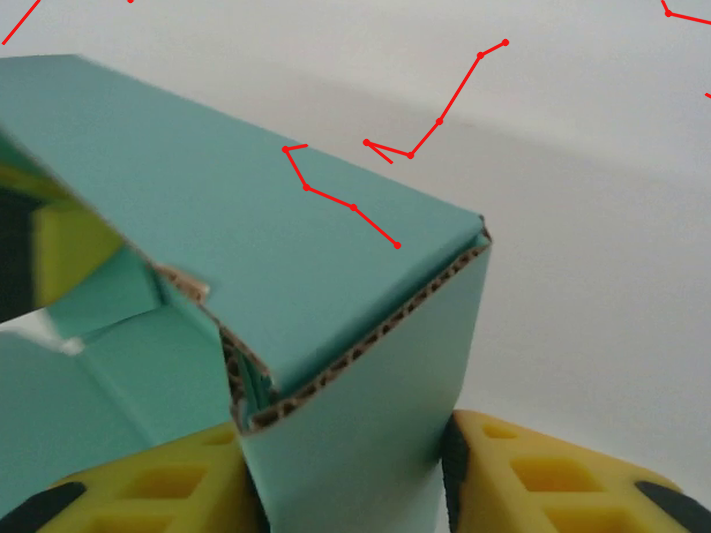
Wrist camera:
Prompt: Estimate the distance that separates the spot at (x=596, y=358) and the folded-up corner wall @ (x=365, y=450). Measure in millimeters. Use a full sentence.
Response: Taking depth into account, the spot at (x=596, y=358) and the folded-up corner wall @ (x=365, y=450) are 184 millimeters apart.

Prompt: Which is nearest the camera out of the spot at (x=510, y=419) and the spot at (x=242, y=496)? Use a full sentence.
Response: Between the spot at (x=510, y=419) and the spot at (x=242, y=496), the one closer to the camera is the spot at (x=242, y=496).

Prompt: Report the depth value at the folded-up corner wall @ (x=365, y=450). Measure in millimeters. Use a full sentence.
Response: From the viewpoint of this photo, the folded-up corner wall @ (x=365, y=450) is 68 millimeters away.

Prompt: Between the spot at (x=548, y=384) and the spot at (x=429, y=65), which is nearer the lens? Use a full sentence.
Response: Between the spot at (x=429, y=65) and the spot at (x=548, y=384), the one more in the foreground is the spot at (x=548, y=384).

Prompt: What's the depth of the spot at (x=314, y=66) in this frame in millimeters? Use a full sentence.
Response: The depth at the spot at (x=314, y=66) is 328 millimeters.

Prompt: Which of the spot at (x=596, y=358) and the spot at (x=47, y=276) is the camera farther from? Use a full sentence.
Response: Of the pair the spot at (x=596, y=358) and the spot at (x=47, y=276), the one farther out is the spot at (x=596, y=358).

